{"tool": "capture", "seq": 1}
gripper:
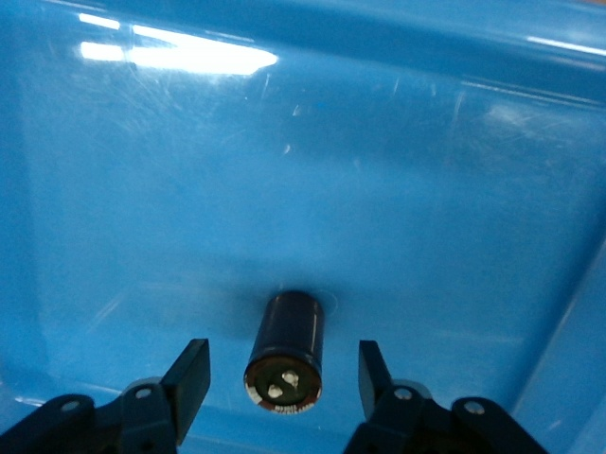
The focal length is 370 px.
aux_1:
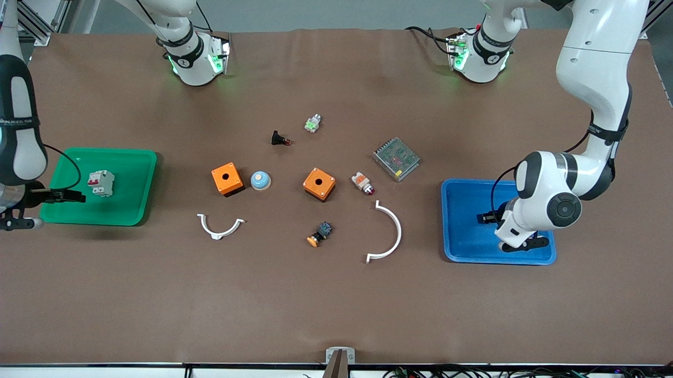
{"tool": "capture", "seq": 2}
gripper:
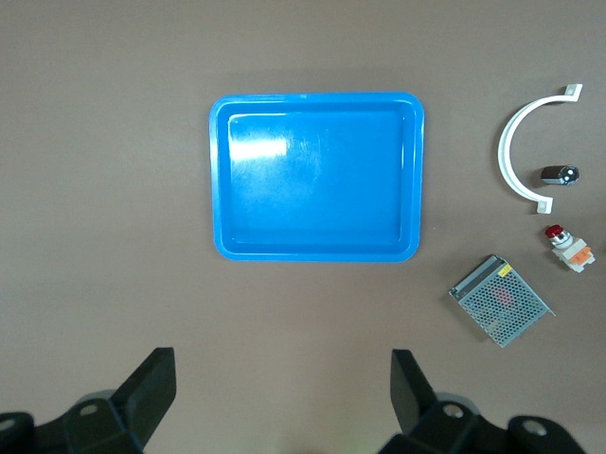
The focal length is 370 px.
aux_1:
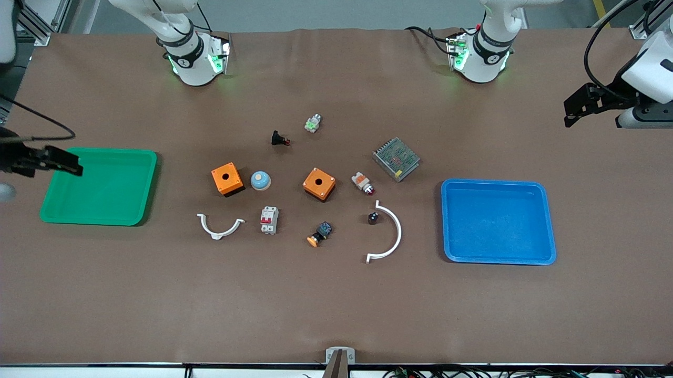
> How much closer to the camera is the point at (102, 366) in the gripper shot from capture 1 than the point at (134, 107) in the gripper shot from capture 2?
404 mm
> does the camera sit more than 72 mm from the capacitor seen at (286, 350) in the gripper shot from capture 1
yes
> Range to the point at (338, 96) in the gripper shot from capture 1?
142 mm
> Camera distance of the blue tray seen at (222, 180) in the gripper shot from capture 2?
602 mm
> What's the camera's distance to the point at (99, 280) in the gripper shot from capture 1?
180 mm
